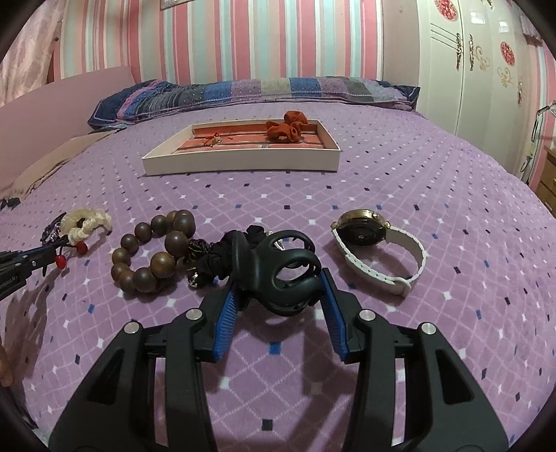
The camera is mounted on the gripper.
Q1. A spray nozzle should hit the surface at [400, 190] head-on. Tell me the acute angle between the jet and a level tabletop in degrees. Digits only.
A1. 90

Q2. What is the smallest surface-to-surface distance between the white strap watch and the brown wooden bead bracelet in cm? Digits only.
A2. 11.0

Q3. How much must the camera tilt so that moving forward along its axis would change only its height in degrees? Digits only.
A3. 51

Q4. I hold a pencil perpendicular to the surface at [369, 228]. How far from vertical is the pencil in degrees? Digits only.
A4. 88

